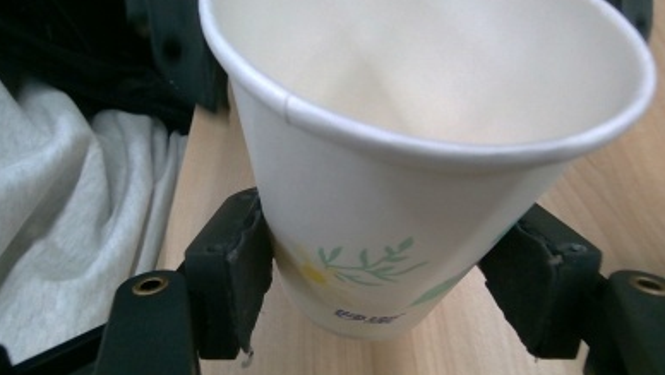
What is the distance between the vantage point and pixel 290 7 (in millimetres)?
77

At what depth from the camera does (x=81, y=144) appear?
0.225 metres

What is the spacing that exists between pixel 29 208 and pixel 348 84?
19.0 centimetres

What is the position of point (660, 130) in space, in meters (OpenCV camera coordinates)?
(0.201, -0.035, 0.220)

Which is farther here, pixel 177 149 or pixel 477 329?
pixel 177 149

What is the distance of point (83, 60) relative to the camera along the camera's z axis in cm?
24.1

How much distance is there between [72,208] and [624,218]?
304 millimetres

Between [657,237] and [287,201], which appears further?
[657,237]

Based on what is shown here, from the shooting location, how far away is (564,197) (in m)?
0.205

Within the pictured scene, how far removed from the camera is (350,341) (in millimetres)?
179

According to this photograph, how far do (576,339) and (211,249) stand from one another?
2.90 inches

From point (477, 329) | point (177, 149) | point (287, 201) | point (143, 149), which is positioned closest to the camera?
point (287, 201)

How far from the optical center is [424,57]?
0.274 feet

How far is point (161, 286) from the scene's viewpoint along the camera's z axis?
6.7 cm

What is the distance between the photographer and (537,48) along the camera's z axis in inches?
2.71

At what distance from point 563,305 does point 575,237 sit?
1.4cm

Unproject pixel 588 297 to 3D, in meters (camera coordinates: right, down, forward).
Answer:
(0.048, 0.021, 0.068)
